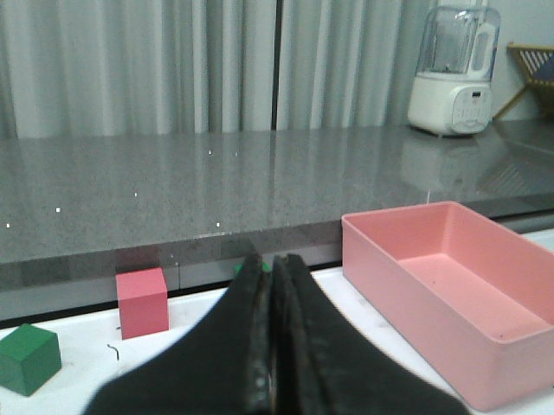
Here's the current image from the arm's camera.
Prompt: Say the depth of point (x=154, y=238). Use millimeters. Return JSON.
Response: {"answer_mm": 601}

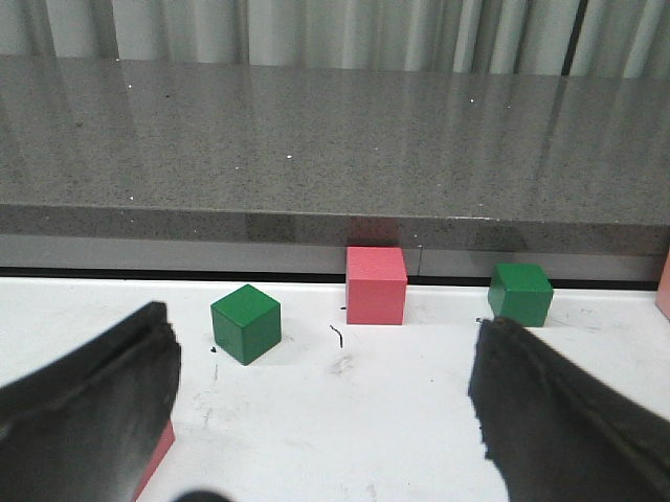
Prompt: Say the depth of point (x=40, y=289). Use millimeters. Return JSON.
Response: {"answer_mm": 574}

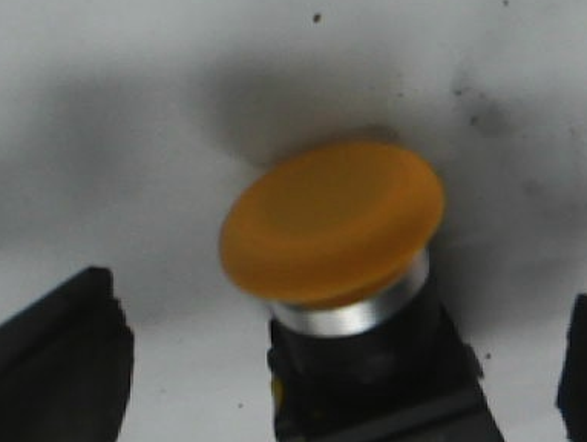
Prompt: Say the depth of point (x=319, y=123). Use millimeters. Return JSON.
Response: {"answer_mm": 131}

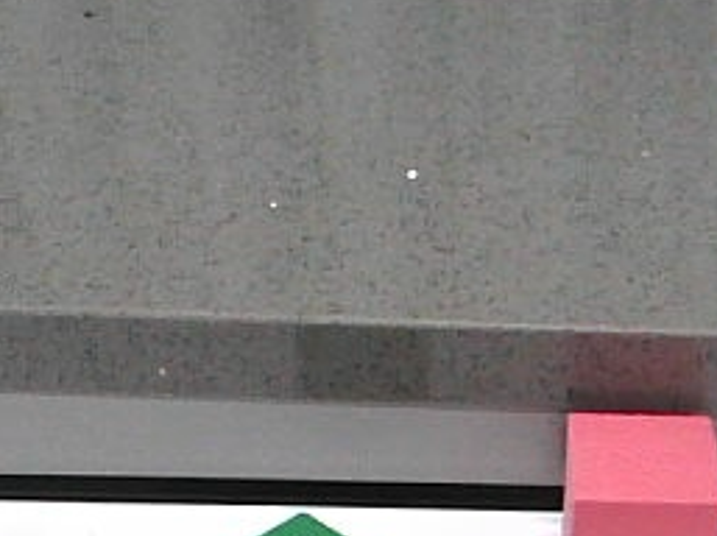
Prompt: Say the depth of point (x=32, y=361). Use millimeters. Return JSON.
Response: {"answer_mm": 581}

